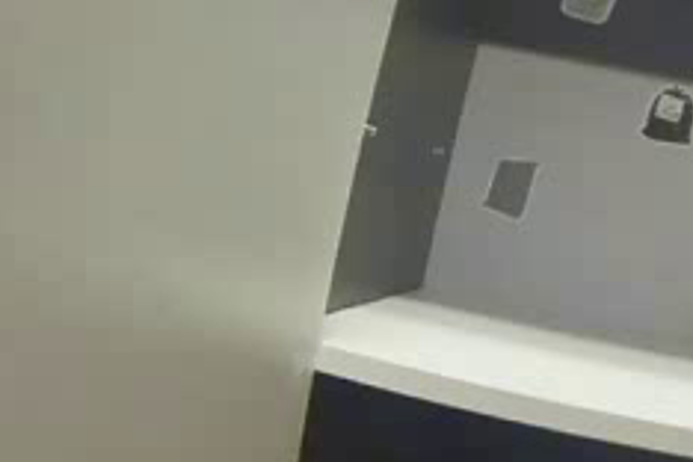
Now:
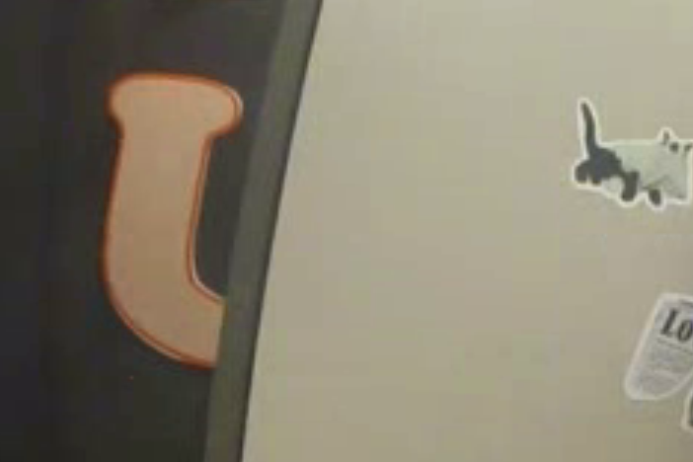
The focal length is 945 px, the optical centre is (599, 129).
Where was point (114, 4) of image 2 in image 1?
out of view
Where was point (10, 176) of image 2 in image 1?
hidden
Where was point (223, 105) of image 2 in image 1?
out of view
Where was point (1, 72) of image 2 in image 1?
out of view
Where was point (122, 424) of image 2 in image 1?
hidden
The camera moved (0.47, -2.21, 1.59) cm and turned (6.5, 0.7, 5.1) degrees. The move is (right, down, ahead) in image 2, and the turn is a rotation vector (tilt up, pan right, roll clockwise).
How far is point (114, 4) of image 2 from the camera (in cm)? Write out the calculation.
Match in image 1: out of view, so can't triangulate
Depth ≈ 92.2 cm
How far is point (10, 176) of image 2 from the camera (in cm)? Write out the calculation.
Match in image 1: hidden, so can't triangulate
Depth ≈ 87.7 cm
